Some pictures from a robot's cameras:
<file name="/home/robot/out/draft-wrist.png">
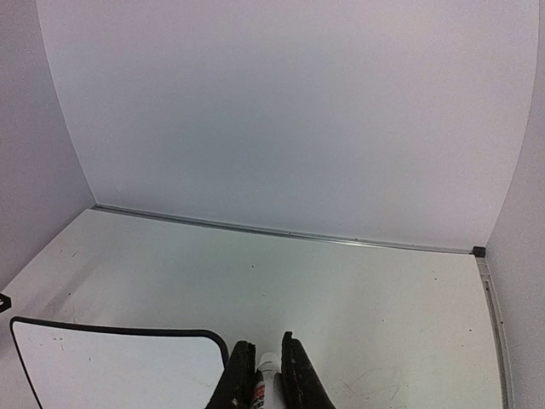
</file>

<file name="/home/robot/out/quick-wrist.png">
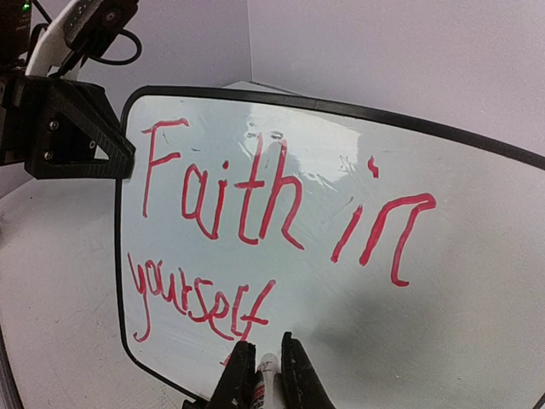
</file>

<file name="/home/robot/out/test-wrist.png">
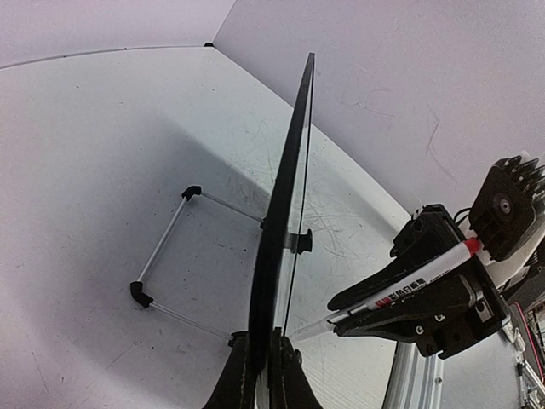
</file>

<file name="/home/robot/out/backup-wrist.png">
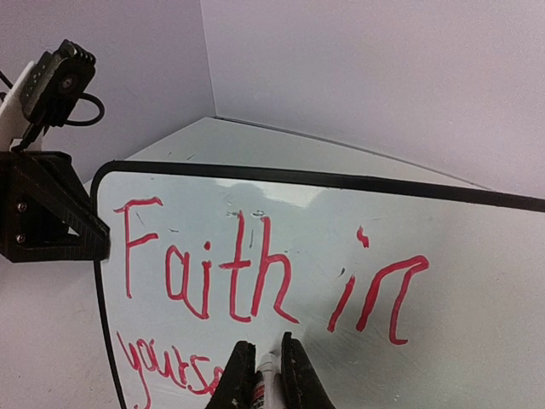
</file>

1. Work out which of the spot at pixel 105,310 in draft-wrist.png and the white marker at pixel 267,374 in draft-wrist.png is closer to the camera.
white marker at pixel 267,374 in draft-wrist.png
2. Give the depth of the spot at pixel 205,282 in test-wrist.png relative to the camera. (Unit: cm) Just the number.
27.9
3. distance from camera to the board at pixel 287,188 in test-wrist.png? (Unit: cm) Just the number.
8.5
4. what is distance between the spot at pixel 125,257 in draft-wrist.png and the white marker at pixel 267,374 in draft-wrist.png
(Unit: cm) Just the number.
65.9
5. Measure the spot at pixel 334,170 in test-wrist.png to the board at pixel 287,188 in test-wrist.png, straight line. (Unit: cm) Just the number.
53.3
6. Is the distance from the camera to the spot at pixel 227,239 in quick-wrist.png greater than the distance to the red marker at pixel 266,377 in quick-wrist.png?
Yes.
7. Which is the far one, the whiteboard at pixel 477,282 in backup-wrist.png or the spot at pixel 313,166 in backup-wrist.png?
spot at pixel 313,166 in backup-wrist.png
